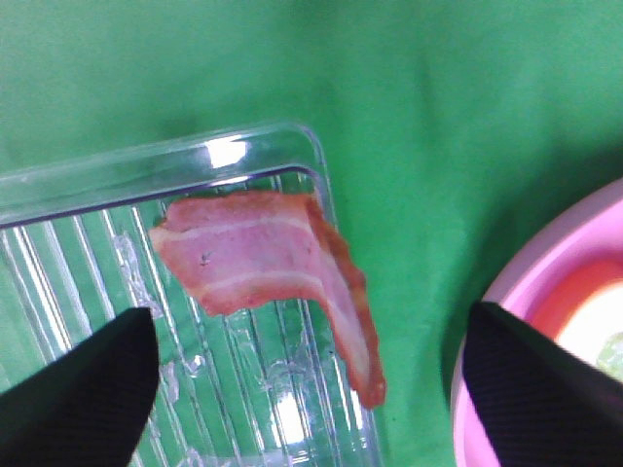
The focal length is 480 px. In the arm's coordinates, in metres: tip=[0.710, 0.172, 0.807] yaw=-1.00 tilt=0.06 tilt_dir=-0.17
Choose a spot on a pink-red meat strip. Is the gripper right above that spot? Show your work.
Pink-red meat strip: pixel (245, 248)
Where the gripper would land: (300, 248)
Error right in the image ~ -0.021 m
Error up in the image ~ -0.005 m
Image right, in the arm's axes = (cos(yaw), sin(yaw)) = (cos(-1.00), sin(-1.00)) = (0.540, -0.841)
Image up, in the arm's axes = (-sin(yaw), cos(yaw)) = (0.841, 0.540)
Move = error right * image right + error up * image up = -0.021 * (0.540, -0.841) + (-0.005) * (0.841, 0.540) = (-0.016, 0.015) m
Goal = tip + move = (0.710, 0.172) + (-0.016, 0.015) = (0.694, 0.187) m
Length of the move = sqrt((-0.016)**2 + 0.015**2) = 0.022 m
Lined up (within 0.02 m)? 0.022 >= 0.02, so no
